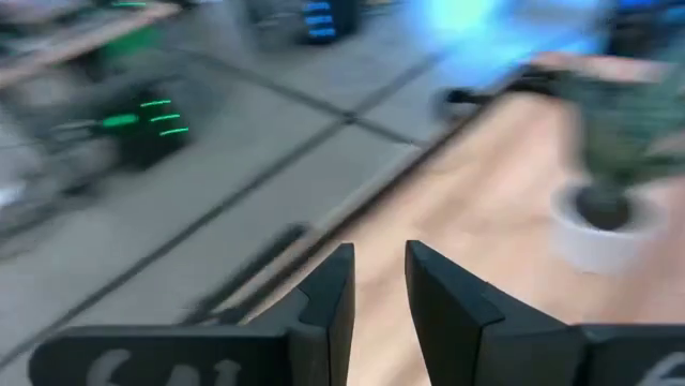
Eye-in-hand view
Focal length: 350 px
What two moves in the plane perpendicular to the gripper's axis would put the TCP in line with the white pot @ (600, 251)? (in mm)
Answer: 275 millimeters right; 133 millimeters down
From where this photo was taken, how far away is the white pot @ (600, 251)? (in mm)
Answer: 385 millimeters
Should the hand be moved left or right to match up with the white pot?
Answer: right
